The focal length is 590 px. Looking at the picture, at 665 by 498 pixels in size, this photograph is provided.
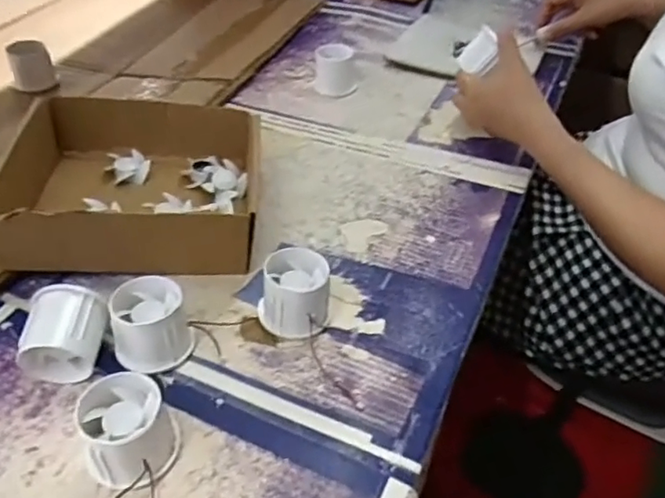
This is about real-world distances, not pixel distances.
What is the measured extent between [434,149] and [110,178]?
0.35 m

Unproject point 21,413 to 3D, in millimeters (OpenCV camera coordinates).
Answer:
(-218, 115, 410)

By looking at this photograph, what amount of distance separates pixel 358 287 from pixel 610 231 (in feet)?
0.82

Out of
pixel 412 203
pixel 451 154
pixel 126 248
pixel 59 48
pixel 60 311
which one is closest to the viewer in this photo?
pixel 60 311

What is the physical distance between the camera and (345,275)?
52.3cm

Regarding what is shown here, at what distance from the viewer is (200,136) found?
2.051ft

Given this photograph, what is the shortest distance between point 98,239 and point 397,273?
0.26 m

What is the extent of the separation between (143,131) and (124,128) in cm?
1.9

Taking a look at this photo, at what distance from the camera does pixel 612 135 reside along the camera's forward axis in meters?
0.72

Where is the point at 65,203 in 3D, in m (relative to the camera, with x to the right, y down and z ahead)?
(-0.254, -0.044, 0.557)

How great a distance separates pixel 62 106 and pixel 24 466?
0.36m

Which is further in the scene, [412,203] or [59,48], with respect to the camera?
[59,48]

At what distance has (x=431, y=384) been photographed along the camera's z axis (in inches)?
16.91

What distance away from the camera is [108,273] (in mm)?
511

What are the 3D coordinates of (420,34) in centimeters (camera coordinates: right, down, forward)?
(13.2, -32.2, 87.4)

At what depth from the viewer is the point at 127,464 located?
354 millimetres

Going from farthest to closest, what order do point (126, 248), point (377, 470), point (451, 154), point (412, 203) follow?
point (451, 154) → point (412, 203) → point (126, 248) → point (377, 470)

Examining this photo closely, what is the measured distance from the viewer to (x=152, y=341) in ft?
1.40

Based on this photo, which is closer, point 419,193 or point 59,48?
point 419,193

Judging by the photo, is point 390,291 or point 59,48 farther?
point 59,48

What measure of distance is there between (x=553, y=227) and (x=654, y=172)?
12.2 centimetres

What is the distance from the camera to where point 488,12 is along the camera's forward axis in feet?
3.16

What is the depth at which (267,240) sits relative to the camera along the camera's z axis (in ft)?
1.85
